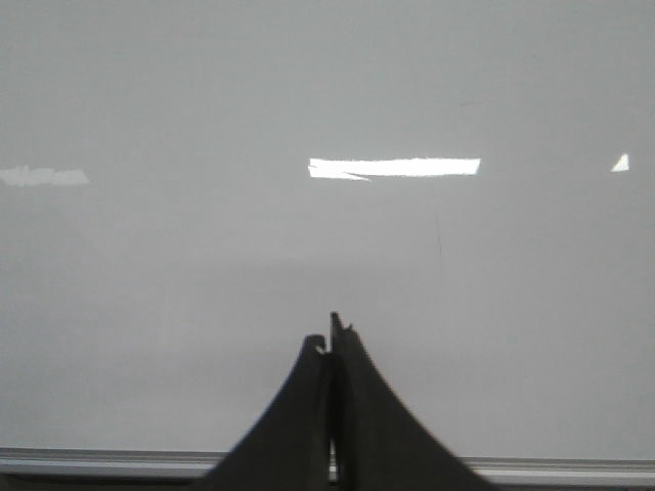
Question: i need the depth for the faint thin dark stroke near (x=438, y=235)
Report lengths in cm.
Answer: 35

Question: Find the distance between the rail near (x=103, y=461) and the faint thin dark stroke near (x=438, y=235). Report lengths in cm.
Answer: 29

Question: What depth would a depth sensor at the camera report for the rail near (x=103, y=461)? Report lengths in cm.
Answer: 36

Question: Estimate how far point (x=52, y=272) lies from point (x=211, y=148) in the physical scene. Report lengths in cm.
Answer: 14

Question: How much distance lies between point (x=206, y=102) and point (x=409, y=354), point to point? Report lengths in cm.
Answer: 23

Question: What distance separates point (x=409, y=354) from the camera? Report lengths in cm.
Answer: 35

